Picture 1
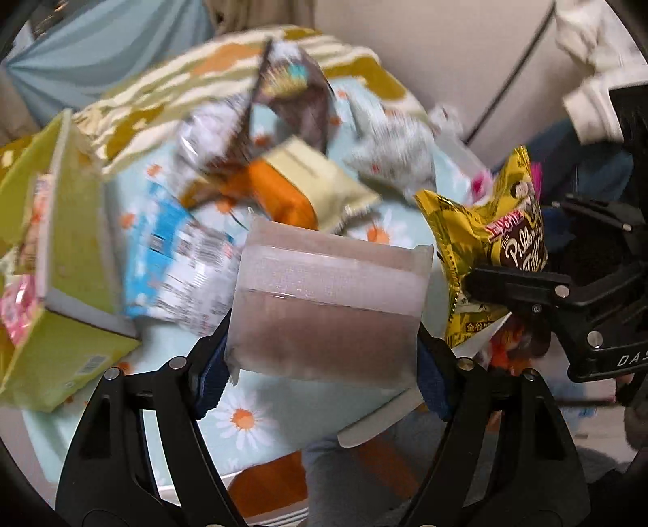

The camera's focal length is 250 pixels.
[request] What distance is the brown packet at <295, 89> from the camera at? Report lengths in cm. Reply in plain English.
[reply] 20.1 centimetres.
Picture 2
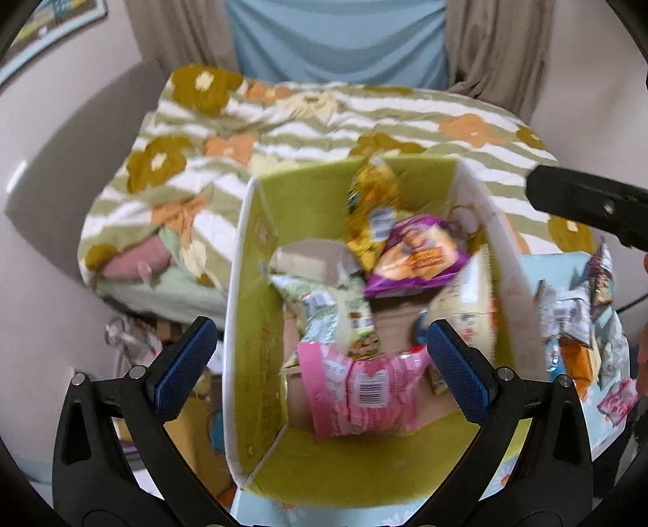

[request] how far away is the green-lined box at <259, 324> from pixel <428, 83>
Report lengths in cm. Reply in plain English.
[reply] Around 156.7 centimetres.
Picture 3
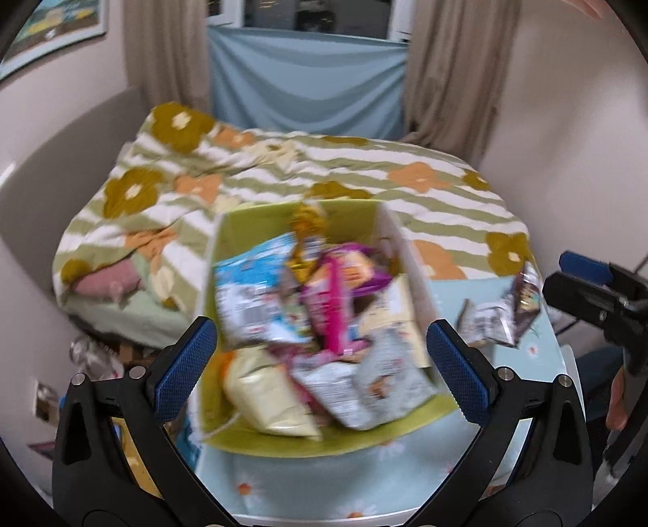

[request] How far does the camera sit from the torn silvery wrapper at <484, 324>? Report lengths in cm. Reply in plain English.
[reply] It's roughly 30.6 centimetres from the lens.
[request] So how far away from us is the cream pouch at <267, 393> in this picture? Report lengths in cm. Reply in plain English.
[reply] The depth is 19.4 centimetres.
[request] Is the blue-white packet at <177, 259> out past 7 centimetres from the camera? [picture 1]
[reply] Yes
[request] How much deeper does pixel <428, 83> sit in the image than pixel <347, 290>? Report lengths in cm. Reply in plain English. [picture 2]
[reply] Something like 92.2 centimetres.
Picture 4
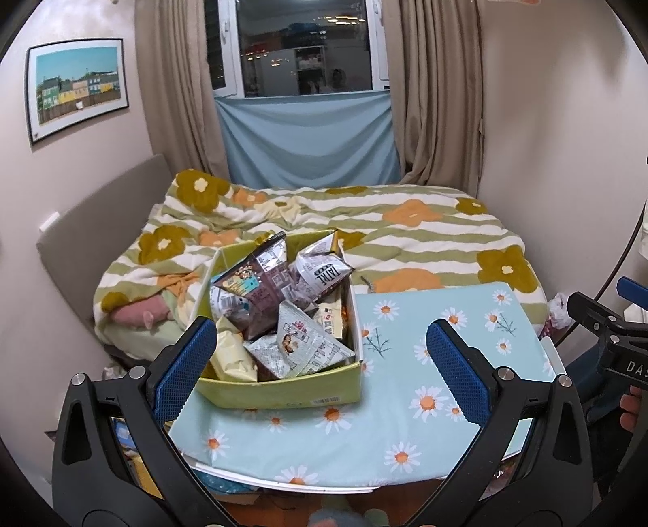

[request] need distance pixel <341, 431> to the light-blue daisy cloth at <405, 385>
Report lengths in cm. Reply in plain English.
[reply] I'd say 12.8 centimetres.
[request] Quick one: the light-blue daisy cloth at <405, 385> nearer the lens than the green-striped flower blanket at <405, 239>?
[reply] Yes
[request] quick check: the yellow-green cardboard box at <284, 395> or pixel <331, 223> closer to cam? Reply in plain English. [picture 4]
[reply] The yellow-green cardboard box at <284, 395> is in front.
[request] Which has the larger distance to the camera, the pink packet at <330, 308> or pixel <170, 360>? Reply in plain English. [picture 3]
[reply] The pink packet at <330, 308> is further.
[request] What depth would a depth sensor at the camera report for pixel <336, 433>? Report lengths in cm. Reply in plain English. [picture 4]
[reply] That's 29.4 centimetres.
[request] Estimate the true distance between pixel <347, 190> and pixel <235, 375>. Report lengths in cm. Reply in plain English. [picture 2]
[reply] The distance is about 22.8 centimetres.
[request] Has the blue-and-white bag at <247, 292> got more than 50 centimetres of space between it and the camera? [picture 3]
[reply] No
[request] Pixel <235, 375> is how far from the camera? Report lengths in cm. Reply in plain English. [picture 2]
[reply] It's about 15.4 centimetres away.
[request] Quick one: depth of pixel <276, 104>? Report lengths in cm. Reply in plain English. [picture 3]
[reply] 132.2 centimetres.
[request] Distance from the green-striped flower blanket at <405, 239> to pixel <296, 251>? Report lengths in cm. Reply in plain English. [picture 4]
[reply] Best guess: 59.8 centimetres.
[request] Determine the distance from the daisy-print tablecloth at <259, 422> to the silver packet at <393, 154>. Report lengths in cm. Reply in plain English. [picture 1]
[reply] roughly 24.6 centimetres
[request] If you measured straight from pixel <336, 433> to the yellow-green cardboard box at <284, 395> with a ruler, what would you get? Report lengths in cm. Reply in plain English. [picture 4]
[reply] Close to 10.9 centimetres.
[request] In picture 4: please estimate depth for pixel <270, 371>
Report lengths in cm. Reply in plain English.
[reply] About 29.4 centimetres.
